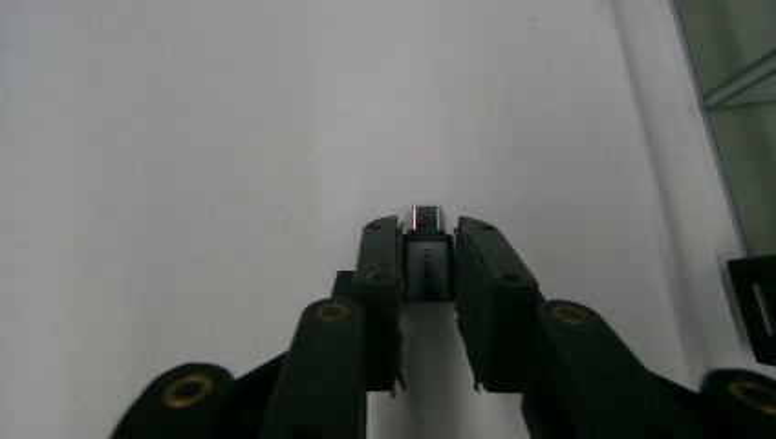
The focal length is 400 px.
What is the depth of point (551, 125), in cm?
12.0
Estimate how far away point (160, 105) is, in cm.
12.3
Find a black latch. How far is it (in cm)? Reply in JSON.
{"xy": [754, 297], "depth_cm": 9.9}
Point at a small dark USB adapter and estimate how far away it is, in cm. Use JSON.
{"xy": [427, 251], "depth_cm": 8.9}
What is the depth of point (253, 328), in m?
0.11
